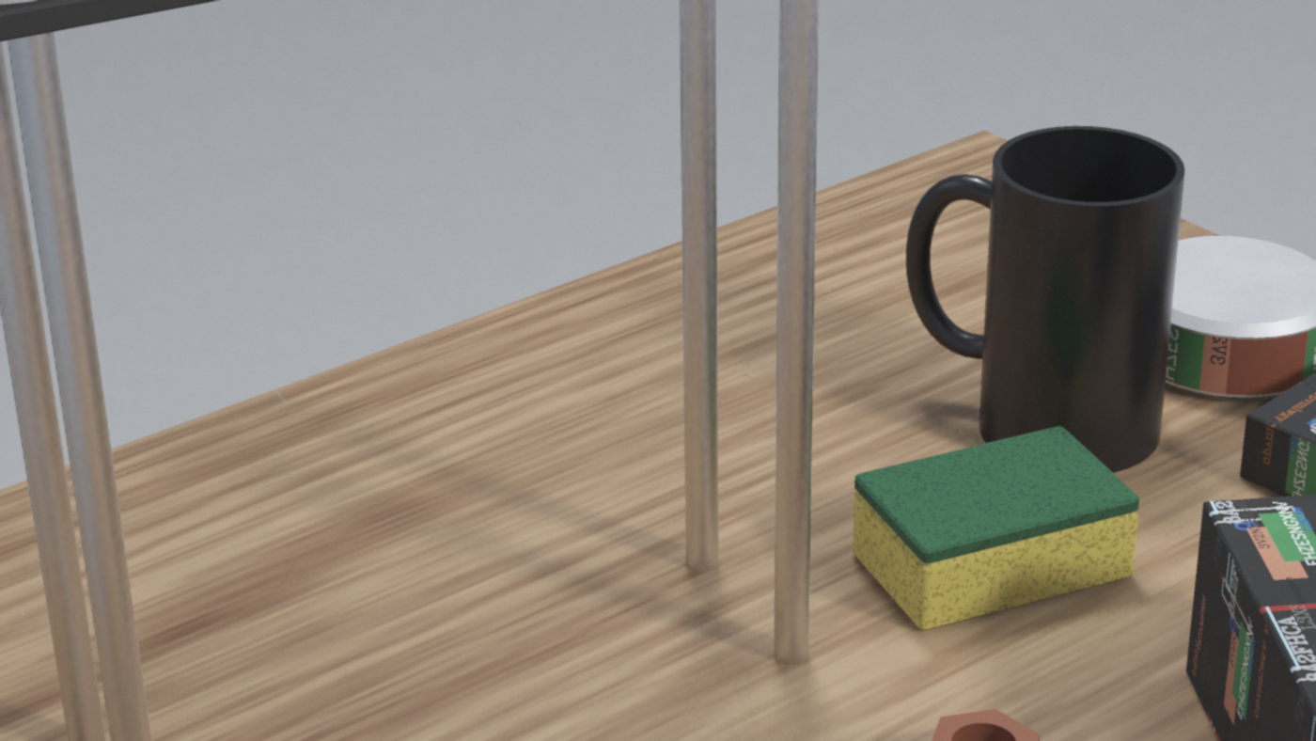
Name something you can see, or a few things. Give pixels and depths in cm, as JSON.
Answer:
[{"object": "mug", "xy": [1067, 286], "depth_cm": 95.1}, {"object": "can", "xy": [1241, 319], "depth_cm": 102.2}]

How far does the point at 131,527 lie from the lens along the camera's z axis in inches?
38.11

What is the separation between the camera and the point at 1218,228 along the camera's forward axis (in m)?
3.155

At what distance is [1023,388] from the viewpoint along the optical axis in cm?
98.0

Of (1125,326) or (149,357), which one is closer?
(1125,326)

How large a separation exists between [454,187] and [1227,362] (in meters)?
2.328

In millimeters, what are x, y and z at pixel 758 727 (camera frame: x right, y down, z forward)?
(33, 117, 856)

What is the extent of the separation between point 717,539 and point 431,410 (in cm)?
16.0

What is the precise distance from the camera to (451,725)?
33.83 inches

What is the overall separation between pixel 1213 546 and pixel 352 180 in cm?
256.0

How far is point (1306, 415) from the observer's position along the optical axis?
38.21 inches

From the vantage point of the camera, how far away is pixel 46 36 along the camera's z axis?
665 millimetres

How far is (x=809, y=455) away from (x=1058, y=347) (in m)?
0.156

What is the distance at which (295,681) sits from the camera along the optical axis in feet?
2.894

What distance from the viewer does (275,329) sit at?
2.969 metres

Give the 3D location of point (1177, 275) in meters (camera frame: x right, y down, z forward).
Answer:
(0.210, -0.038, 1.055)

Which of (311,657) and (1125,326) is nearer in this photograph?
(311,657)

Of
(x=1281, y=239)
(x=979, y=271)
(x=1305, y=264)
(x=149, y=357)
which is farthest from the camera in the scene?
(x=1281, y=239)
